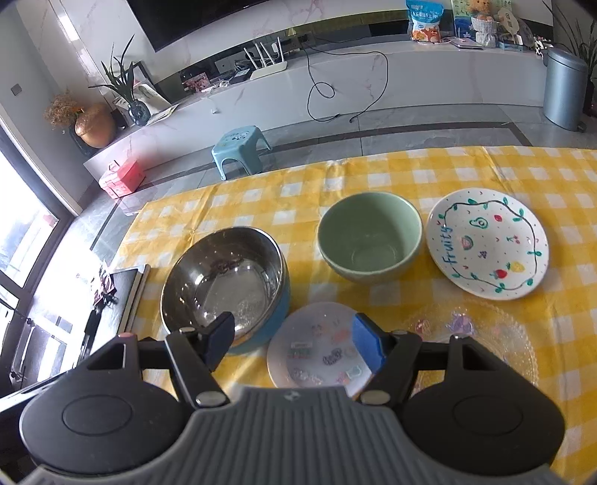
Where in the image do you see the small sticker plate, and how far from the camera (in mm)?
(317, 353), 249 mm

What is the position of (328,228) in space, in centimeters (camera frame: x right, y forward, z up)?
(3.5, 27.9, 2.3)

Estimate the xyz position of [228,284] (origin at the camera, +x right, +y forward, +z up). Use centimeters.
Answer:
(-6.7, 28.2, -3.4)

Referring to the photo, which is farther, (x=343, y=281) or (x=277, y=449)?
(x=343, y=281)

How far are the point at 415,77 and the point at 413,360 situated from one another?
145.7 cm

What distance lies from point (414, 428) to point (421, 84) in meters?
1.501

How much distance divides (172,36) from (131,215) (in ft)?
3.619

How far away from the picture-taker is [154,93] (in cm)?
143.3

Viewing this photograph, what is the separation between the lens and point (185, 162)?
1590 millimetres

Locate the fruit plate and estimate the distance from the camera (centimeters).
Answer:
(487, 243), 25.0 centimeters

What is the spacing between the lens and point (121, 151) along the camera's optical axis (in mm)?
1647

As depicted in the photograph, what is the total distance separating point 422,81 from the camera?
1091 mm

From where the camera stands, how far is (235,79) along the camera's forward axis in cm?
132.5

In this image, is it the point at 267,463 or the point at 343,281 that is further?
the point at 343,281

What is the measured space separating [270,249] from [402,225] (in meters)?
0.134

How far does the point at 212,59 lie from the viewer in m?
1.369

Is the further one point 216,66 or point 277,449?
point 216,66

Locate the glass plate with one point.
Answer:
(481, 335)

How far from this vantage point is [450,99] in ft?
3.696

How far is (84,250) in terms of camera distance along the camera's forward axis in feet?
4.902
